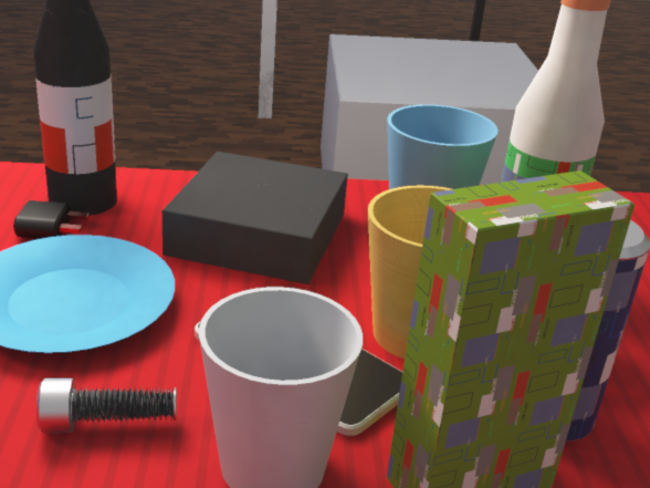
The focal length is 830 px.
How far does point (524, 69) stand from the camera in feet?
7.87

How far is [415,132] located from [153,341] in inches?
11.88

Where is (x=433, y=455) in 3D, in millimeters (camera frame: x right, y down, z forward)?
(53, 104, 414)

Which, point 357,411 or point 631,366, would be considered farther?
point 631,366

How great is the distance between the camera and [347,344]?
43.9 cm

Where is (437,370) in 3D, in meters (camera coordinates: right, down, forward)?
(0.053, 0.060, 0.399)

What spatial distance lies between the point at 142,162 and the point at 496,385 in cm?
229.6

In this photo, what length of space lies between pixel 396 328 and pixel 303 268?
105mm

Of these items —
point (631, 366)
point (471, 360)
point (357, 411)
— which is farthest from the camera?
point (631, 366)

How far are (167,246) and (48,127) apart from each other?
5.56 inches

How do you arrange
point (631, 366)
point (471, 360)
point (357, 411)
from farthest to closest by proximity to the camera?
point (631, 366) > point (357, 411) > point (471, 360)

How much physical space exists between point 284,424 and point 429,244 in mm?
112

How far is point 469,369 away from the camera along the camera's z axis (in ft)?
1.29

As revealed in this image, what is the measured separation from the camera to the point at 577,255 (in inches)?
15.19

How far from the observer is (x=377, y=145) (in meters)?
2.15

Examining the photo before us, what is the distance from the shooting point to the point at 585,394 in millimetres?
484

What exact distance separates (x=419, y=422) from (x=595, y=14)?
11.70 inches

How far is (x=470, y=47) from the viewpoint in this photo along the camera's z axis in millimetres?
2559

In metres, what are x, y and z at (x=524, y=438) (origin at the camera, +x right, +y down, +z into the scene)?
(0.103, 0.101, 0.439)

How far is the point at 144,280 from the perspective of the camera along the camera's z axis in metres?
0.60

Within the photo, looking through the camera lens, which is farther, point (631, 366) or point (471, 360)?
point (631, 366)

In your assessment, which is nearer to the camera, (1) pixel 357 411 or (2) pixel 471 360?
(2) pixel 471 360

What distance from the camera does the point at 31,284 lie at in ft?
1.96
